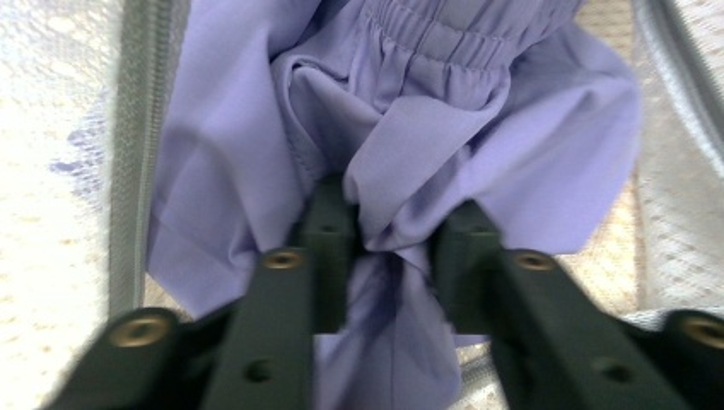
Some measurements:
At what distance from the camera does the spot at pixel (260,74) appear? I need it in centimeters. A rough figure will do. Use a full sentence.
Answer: The camera sees the spot at pixel (260,74) at a depth of 8cm.
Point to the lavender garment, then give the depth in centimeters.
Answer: (410,128), 7cm
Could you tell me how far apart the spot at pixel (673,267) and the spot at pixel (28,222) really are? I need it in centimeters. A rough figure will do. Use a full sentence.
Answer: A straight line from the spot at pixel (673,267) to the spot at pixel (28,222) would be 20cm long.
